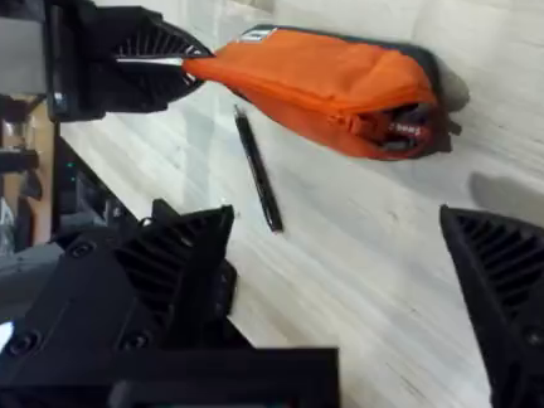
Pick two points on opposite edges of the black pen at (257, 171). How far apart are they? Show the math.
True span ≈ 14.3 cm
Edges: (236, 106), (277, 230)
Apparent span = √((277 − 236)² + (230 − 106)²) = 131 px
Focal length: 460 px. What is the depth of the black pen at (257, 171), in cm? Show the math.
Distance = focal length × true span ÷ apparent span = 460 × 14.3 ÷ 131 = 50.2 cm
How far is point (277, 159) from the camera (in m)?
0.464
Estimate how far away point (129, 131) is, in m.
0.711
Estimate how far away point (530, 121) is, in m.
0.286
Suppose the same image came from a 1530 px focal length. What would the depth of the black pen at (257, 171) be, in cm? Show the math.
Distance = focal length × true span ÷ apparent span = 1530 × 14.3 ÷ 131 = 167.0 cm
